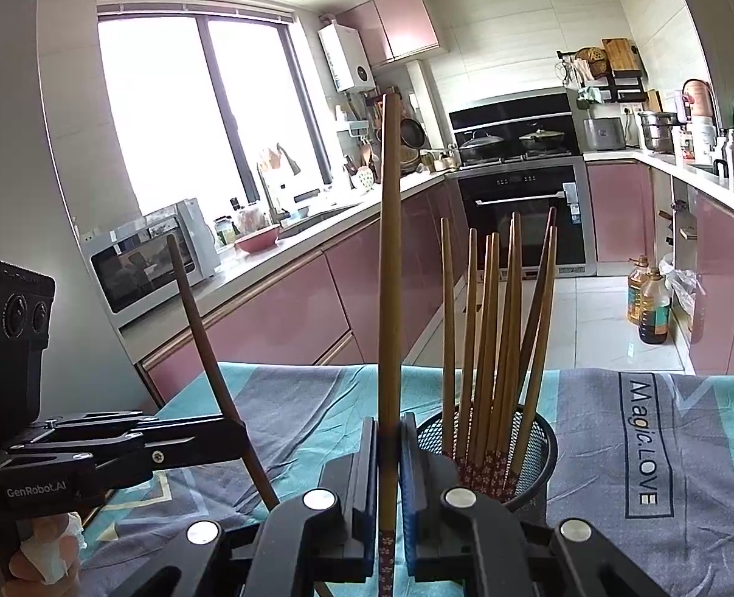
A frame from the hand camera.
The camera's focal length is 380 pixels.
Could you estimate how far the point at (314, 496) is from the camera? 7.5 cm
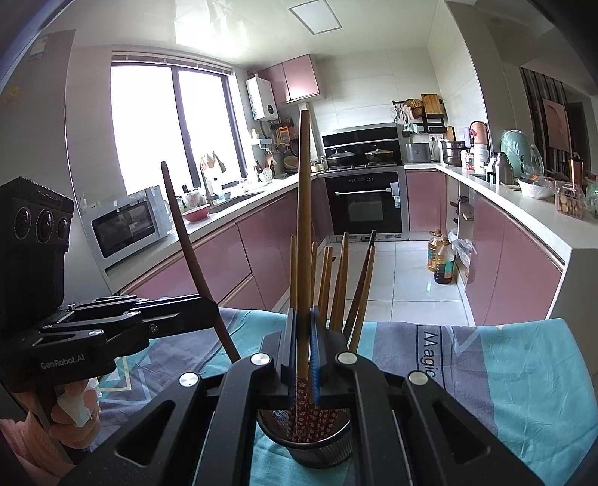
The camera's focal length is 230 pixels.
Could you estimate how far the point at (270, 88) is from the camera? 208.7 cm
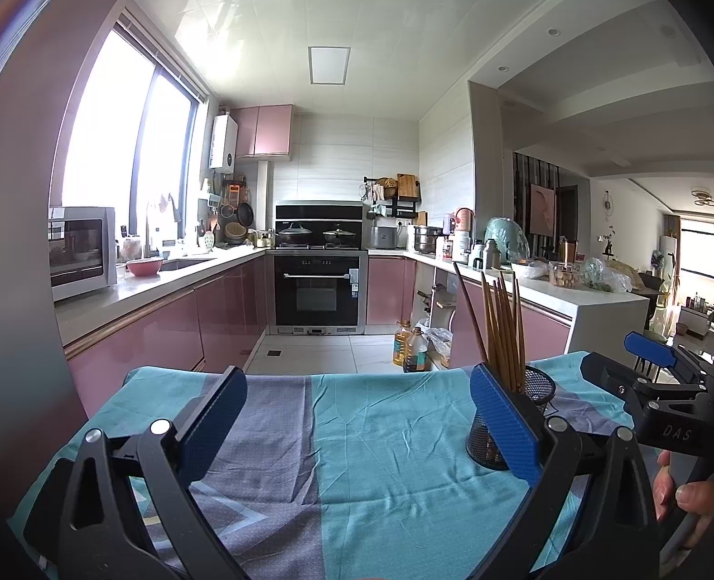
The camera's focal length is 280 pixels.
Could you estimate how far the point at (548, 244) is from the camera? 319.7 cm
